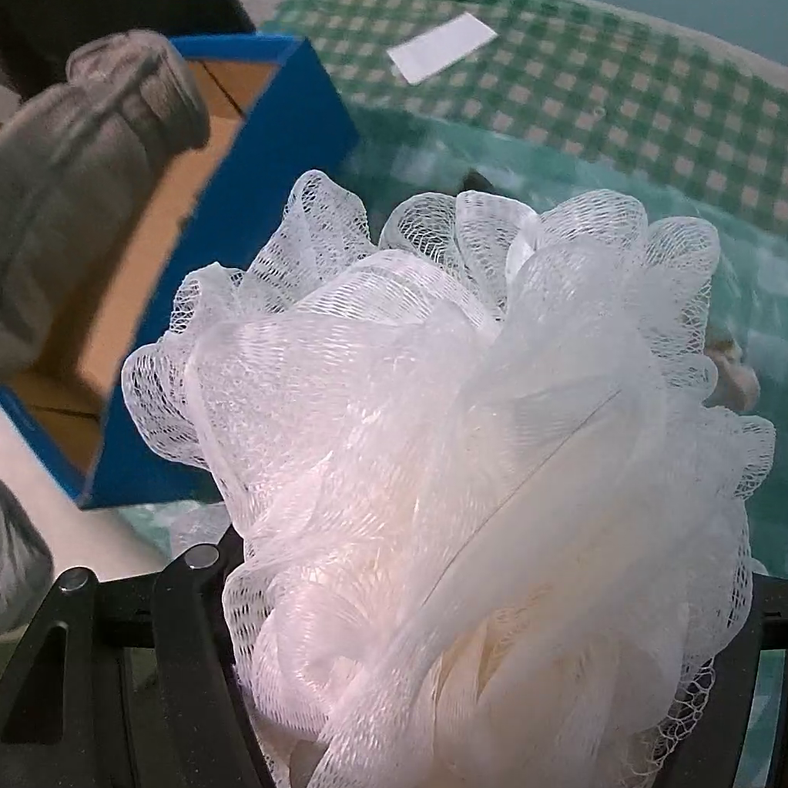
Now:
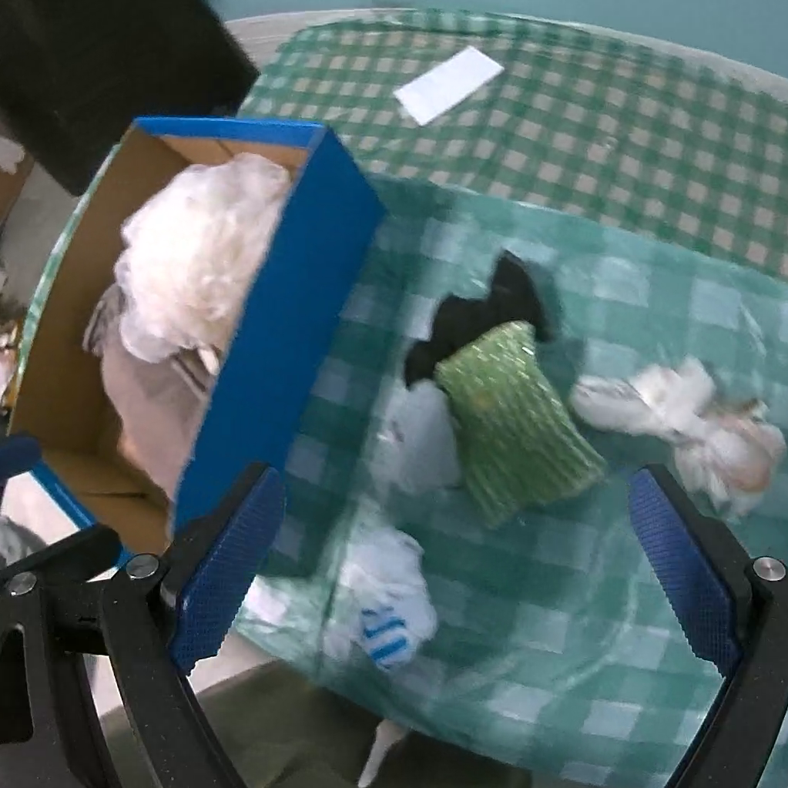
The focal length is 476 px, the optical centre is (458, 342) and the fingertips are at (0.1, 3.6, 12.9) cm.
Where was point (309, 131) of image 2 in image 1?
[284, 43]
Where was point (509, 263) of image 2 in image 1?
[476, 183]
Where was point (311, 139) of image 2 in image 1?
[285, 50]
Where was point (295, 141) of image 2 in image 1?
[269, 54]
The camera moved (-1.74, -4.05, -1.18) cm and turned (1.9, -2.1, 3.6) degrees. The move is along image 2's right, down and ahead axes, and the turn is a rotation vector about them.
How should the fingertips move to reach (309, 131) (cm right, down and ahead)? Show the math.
Same point in image 1: (284, 43)
Lens distortion: too large to triangulate
Depth by eye ≈ 26.1 cm
Right of the camera ≈ -9.1 cm
Down from the camera ≈ -12.9 cm
Offset = (right, down, depth) − fingertips = (-9.1, -12.9, 26.1) − (0.1, 3.6, 12.9) = (-9.2, -16.5, 13.2) cm
Is that point where the fingertips would close? no
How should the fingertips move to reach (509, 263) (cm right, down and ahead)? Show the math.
Same point in image 1: (476, 183)
Lens distortion: too large to triangulate
Depth by eye ≈ 29.8 cm
Right of the camera = (x − centre x) × depth / focal length = (509 − 458) × 29.8 / 476 = 3.2 cm
Down from the camera = (y − centre y) × depth / focal length = (263 − 342) × 29.8 / 476 = -4.9 cm
Offset = (right, down, depth) − fingertips = (3.2, -4.9, 29.8) − (0.1, 3.6, 12.9) = (3.1, -8.5, 16.9) cm
Is that point where the fingertips would close? no
